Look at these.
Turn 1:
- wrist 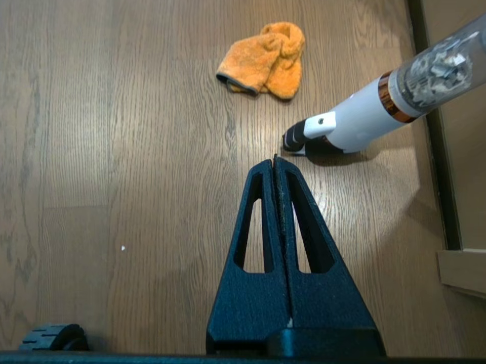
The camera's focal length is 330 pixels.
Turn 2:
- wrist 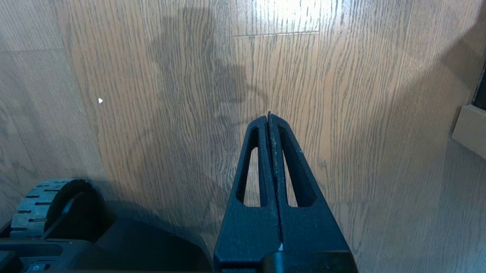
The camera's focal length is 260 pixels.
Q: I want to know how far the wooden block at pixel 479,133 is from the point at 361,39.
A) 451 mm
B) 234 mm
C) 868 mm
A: B) 234 mm
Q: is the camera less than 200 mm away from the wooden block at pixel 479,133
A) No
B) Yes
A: A) No
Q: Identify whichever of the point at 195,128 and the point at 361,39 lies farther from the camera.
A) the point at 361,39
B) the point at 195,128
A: B) the point at 195,128
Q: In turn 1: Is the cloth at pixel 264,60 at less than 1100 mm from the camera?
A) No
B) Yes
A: B) Yes
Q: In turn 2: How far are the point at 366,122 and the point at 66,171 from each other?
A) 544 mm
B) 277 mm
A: A) 544 mm
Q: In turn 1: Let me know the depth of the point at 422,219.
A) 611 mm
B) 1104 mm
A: A) 611 mm
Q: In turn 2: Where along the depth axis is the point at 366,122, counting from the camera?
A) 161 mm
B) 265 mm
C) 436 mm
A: C) 436 mm
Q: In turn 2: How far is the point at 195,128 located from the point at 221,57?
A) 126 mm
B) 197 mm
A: A) 126 mm
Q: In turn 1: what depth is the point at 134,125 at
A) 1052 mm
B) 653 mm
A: B) 653 mm
